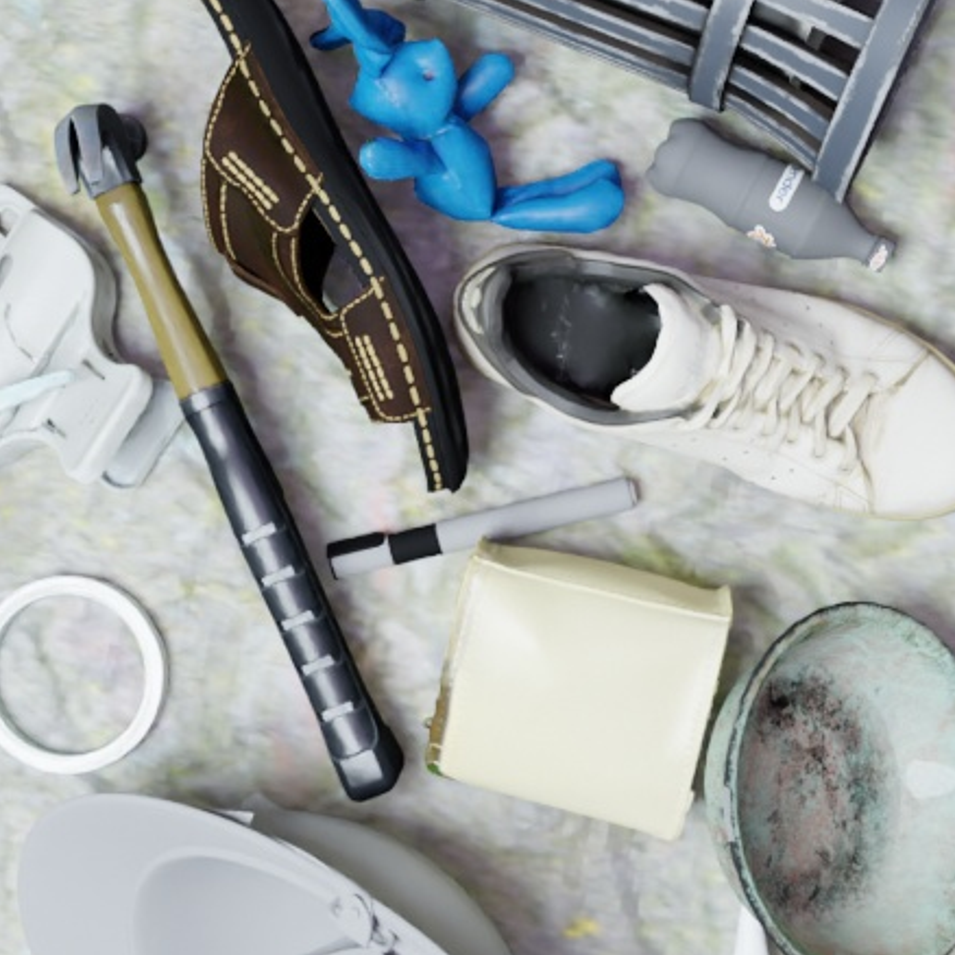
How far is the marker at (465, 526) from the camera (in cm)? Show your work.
Opposite edges: (328, 561), (640, 491)
Actual size across the line of sight ≈ 14.5 cm
Apparent size = √((640 − 328)² + (561 − 491)²) = 320 px
Focal length ≈ 2000 px
Distance = focal length × actual size / apparent size = 2000 × 14.5 / 320 = 90.6 cm
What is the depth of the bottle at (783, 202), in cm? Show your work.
Opposite edges: (660, 144), (889, 261)
Actual size across the line of sight ≈ 11.2 cm
Apparent size = √((889 − 660)² + (261 − 144)²) = 257 px
Distance = focal length × actual size / apparent size = 2000 × 11.2 / 257 = 87.2 cm
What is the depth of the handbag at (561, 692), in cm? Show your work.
Opposite edges: (445, 655), (712, 712)
Actual size across the line of sight ≈ 11.8 cm
Apparent size = √((712 − 445)² + (712 − 655)²) = 273 px
Distance = focal length × actual size / apparent size = 2000 × 11.8 / 273 = 86.4 cm
